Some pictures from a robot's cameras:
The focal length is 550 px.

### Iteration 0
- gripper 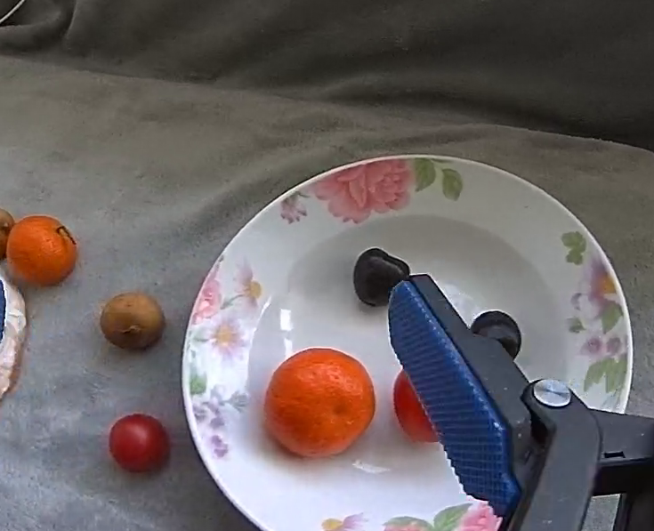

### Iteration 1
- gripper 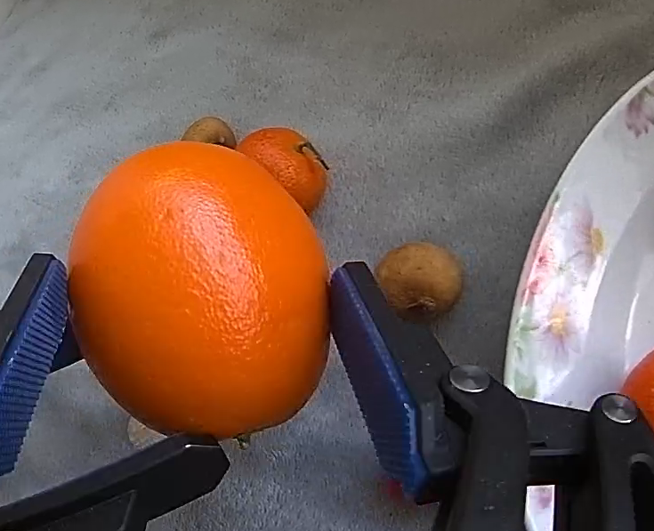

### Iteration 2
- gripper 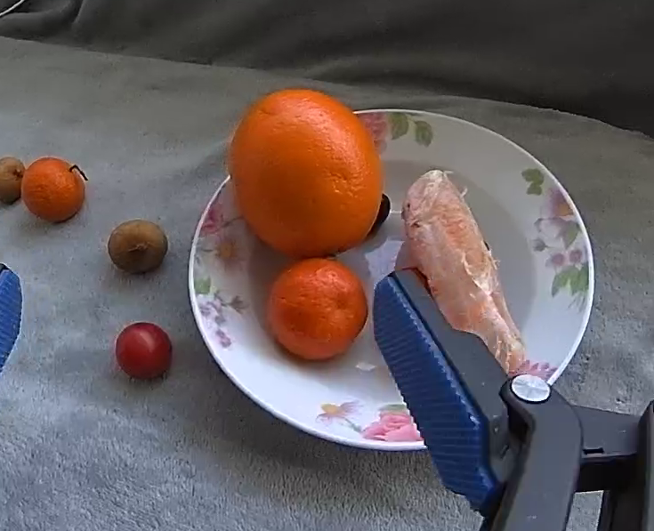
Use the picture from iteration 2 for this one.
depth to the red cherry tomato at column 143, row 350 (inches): 8.7
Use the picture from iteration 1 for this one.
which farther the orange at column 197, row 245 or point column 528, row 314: point column 528, row 314
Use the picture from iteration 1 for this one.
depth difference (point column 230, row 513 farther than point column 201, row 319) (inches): 3.1
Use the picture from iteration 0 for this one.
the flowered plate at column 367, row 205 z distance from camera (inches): 10.0
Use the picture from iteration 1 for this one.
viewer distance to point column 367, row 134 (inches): 8.3
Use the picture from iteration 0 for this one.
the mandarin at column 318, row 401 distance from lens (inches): 7.5
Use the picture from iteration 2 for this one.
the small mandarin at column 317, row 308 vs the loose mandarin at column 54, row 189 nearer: small mandarin
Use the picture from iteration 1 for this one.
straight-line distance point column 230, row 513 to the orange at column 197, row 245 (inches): 4.8
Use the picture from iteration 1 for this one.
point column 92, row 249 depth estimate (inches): 4.3
